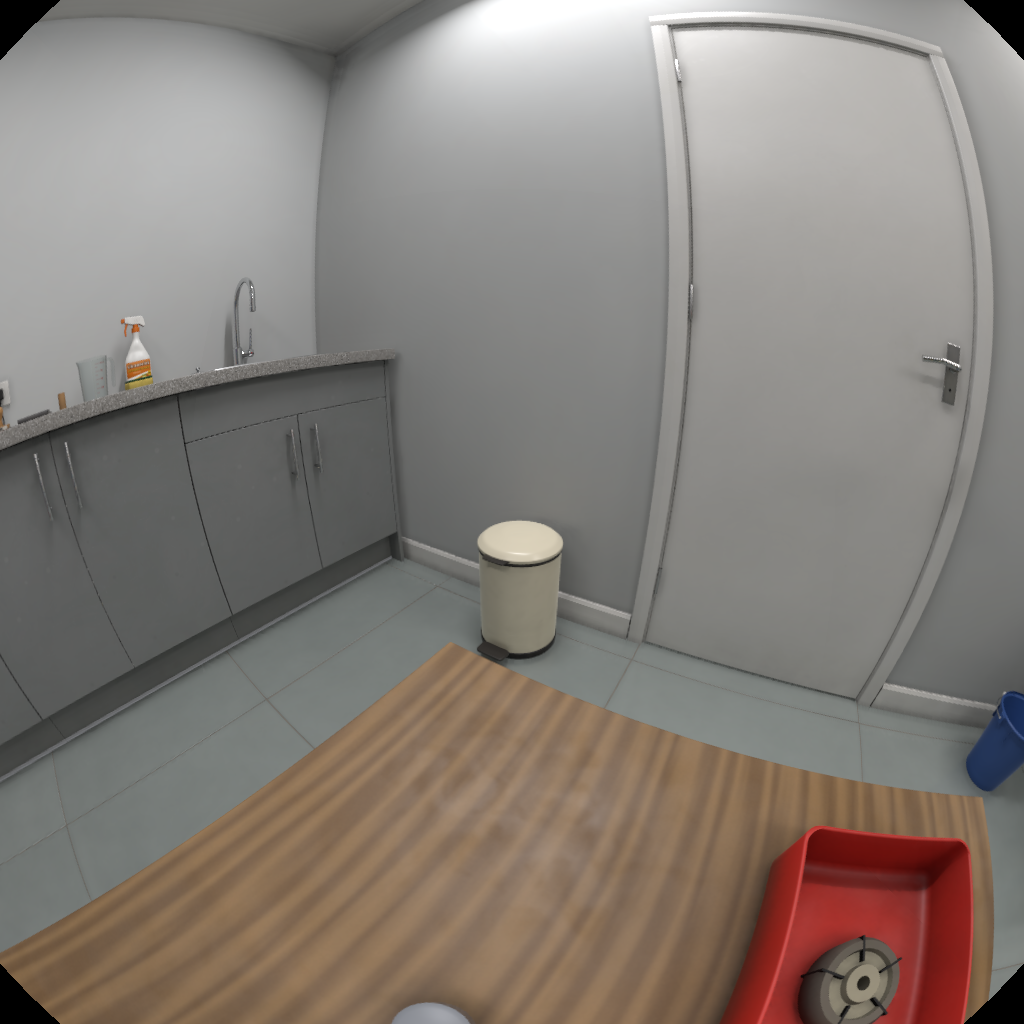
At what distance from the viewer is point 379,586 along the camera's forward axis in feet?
5.21

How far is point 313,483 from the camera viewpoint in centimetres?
130.5

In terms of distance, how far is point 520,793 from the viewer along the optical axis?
21.1 cm

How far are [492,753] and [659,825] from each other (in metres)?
0.12

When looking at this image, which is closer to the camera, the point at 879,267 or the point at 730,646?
the point at 879,267

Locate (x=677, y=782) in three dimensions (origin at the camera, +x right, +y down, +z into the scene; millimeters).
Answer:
(106, 174, 210)

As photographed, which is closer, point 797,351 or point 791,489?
point 797,351

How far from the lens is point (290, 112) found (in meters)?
1.07

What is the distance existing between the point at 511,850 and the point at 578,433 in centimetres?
110.4

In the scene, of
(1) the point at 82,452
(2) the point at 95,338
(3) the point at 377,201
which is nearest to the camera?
(1) the point at 82,452

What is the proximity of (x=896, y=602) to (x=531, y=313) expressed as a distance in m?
1.36

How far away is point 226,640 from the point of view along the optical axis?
1.15 meters

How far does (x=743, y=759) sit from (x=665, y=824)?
3.09 inches

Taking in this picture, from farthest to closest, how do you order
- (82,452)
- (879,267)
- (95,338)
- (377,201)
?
(377,201), (95,338), (82,452), (879,267)

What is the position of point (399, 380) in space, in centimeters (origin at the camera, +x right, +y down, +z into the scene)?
(-43.5, -50.8, 149.6)

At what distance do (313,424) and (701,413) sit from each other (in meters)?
1.19

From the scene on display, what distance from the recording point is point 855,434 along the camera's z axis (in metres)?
0.75

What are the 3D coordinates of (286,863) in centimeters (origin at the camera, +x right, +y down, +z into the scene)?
(-12.7, 19.8, 14.6)

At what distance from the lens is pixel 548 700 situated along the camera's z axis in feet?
0.94

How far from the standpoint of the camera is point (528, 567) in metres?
1.10

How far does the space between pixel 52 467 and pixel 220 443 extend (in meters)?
0.52

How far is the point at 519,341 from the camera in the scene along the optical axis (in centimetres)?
117.6
